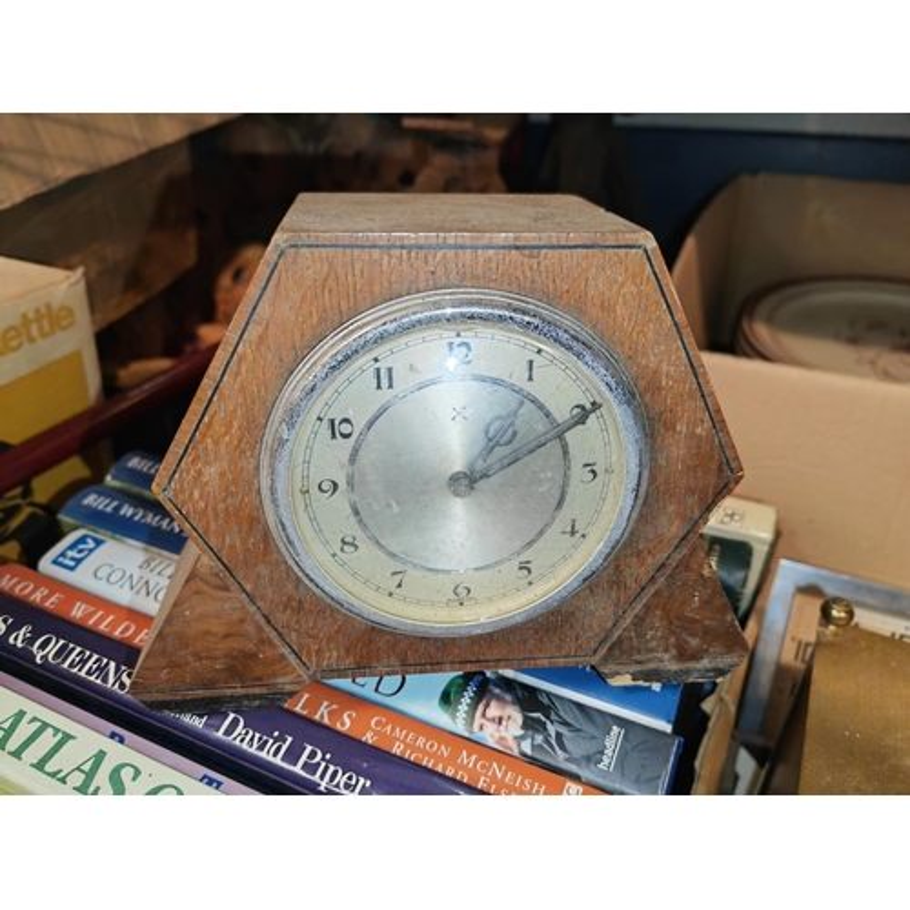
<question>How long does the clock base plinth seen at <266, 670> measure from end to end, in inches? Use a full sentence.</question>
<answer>The length of the clock base plinth seen at <266, 670> is about 9 in.</answer>
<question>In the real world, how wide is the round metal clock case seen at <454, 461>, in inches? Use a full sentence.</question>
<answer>Side to side, the width of the round metal clock case seen at <454, 461> is about 5 in.</answer>
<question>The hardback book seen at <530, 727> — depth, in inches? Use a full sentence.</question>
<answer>The camera's distance to the hardback book seen at <530, 727> comes out to 19 in.</answer>
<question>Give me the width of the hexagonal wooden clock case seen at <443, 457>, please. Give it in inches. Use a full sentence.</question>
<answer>In reality, the hexagonal wooden clock case seen at <443, 457> is 8 in wide.</answer>
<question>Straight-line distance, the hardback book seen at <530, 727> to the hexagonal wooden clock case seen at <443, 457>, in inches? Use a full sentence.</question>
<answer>The distance from the hardback book seen at <530, 727> to the hexagonal wooden clock case seen at <443, 457> is 5 in.</answer>
